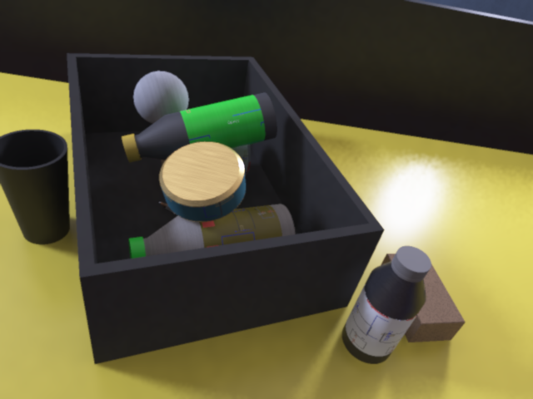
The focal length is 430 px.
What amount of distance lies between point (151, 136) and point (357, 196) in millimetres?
230

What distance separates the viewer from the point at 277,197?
0.59 meters

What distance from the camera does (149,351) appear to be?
392 mm

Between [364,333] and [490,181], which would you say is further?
[490,181]

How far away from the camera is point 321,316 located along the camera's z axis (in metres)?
0.46

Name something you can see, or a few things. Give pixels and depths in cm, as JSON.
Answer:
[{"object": "bottle", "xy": [386, 306], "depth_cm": 36.8}, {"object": "ball", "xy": [160, 96], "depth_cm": 50.5}]

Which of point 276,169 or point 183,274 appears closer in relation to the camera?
point 183,274

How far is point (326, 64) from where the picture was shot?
841mm

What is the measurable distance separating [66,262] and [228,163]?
20.4 centimetres

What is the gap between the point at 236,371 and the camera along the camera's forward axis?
39.2 cm

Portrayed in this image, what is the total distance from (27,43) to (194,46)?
319 mm

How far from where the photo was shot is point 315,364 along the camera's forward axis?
16.18 inches

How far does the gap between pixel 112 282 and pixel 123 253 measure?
164 millimetres

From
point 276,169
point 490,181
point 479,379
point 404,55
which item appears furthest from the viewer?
point 404,55

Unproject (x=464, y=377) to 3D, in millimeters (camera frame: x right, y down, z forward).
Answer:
(198, 179, 427)

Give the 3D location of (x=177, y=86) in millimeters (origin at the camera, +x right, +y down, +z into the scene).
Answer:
(-108, -137, 517)

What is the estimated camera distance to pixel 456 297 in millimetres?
509

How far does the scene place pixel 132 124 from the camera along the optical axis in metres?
0.65
